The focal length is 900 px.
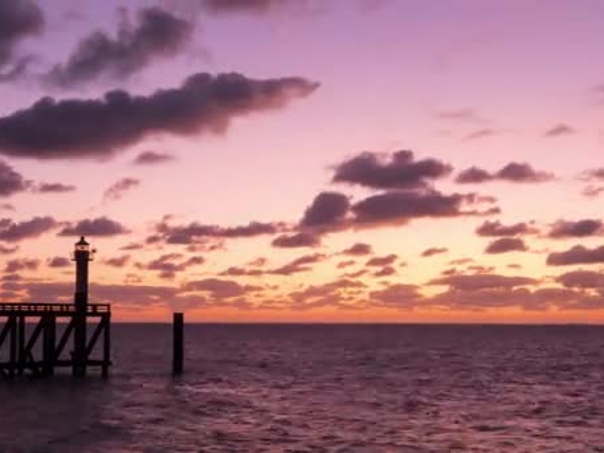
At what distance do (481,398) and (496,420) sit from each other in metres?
12.7

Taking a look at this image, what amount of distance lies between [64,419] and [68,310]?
1816 cm

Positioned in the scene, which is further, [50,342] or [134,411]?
[50,342]

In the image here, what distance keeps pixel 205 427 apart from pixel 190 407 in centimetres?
791

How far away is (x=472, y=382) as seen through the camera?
74.6 metres

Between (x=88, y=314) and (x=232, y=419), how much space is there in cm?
1827

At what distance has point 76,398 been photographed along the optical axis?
51323 millimetres

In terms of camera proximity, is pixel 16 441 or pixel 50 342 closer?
pixel 16 441

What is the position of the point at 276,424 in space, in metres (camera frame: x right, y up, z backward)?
(-1.28, -9.78, -44.45)

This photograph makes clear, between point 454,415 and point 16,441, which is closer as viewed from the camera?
point 16,441

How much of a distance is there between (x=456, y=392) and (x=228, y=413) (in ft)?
72.1

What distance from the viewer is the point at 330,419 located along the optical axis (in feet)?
153

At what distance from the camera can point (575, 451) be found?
3859cm

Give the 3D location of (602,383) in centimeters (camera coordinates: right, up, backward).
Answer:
(2502, -1310, -7612)

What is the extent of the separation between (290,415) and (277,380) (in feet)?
81.9

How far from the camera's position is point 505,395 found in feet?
207

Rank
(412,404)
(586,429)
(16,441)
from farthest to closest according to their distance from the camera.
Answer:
(412,404) > (586,429) > (16,441)

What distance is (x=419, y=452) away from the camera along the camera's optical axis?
3682 centimetres

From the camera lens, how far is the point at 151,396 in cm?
5549

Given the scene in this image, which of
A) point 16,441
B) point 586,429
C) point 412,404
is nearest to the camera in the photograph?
point 16,441

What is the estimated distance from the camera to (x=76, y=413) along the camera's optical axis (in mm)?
44846

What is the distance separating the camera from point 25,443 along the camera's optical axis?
35.8m

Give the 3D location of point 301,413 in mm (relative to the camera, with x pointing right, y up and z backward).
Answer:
(-40, -10170, -48904)
